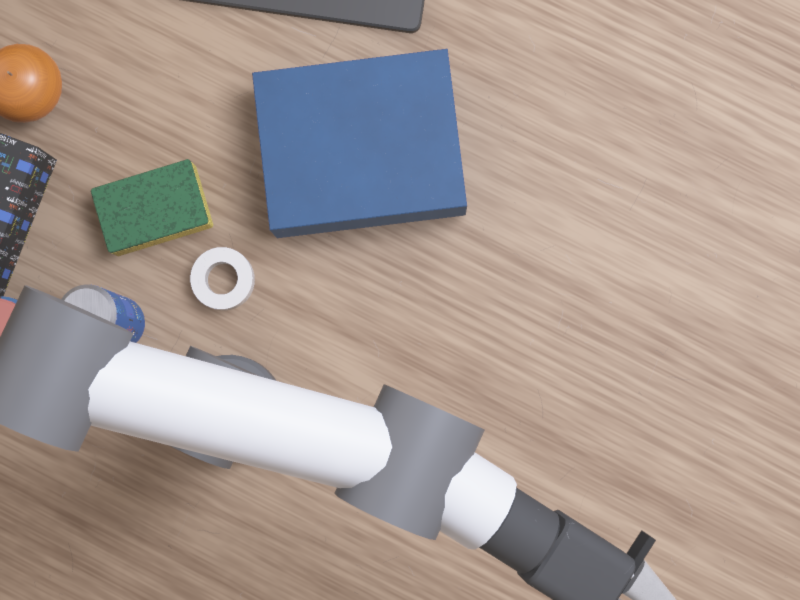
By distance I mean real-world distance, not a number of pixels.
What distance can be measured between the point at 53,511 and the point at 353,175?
43.5cm

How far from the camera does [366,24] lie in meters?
1.40

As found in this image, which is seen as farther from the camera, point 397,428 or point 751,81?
point 751,81

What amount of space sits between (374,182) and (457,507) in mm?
446

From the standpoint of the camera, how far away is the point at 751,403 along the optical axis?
1370 mm

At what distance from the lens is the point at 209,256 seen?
4.508ft

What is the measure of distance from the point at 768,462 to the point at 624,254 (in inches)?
9.51

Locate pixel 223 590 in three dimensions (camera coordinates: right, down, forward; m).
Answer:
(-0.169, 0.278, 1.367)

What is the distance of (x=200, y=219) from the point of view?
136.0cm

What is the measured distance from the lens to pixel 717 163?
4.559 ft

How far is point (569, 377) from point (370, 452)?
466mm

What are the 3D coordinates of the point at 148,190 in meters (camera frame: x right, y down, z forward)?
(-0.240, -0.105, 1.364)

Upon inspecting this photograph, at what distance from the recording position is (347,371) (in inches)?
54.38

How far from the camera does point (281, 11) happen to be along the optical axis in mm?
1400

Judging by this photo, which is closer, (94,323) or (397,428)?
(94,323)

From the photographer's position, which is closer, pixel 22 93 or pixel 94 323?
pixel 94 323

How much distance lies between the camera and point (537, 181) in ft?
4.57
